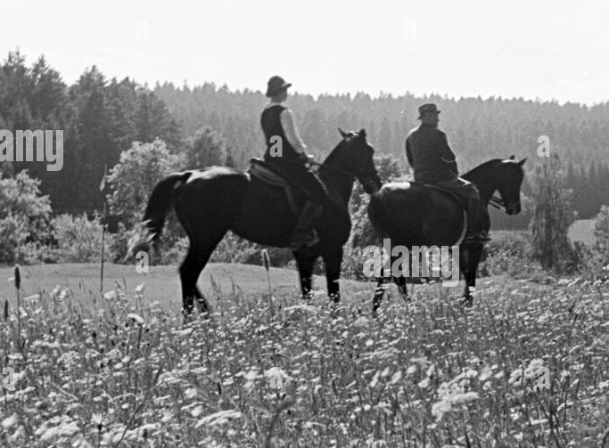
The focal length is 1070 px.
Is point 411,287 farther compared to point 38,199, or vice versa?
point 38,199

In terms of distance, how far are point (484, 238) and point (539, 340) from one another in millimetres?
9078

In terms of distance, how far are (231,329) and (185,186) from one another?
5697 millimetres

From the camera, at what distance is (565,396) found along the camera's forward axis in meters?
5.22

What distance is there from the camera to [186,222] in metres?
15.1

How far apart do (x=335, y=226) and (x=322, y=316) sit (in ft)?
18.2

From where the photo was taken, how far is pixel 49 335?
10.4 meters

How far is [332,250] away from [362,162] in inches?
55.8

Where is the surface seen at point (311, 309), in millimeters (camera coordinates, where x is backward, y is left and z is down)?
(-11176, -74, 890)

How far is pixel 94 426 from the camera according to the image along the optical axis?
522cm

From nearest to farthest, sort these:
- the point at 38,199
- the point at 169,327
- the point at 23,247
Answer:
the point at 169,327, the point at 23,247, the point at 38,199

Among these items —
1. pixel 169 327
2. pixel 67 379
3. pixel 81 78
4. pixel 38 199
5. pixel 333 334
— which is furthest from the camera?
pixel 81 78

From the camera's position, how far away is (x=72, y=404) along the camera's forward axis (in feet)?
18.3

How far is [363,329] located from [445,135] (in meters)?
9.48

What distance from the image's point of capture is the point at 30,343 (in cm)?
921

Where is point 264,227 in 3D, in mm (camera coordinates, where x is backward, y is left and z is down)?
(-15760, 575, 57)

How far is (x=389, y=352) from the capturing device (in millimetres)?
6538

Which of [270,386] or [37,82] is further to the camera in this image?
[37,82]

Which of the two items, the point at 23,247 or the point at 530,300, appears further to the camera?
the point at 23,247

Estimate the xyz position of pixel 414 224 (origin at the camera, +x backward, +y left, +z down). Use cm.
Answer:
(-1763, -180, 0)

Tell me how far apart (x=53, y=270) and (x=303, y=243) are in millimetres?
9744

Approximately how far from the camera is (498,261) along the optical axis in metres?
47.0

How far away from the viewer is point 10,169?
7004cm
